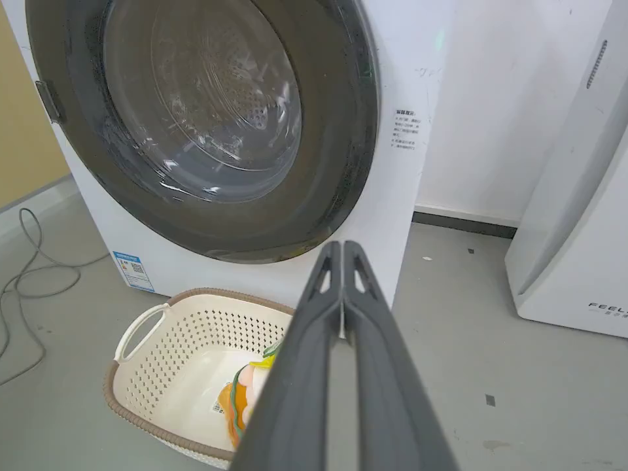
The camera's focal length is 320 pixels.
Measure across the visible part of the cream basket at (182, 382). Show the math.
Physical size ≈ 24.6 cm
Opposite edges: (158, 439), (222, 290)
Apparent size = √((222 − 158)² + (439 − 290)²) = 162 px
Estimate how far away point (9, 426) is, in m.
0.519
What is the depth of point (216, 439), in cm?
51.7
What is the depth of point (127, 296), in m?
0.768
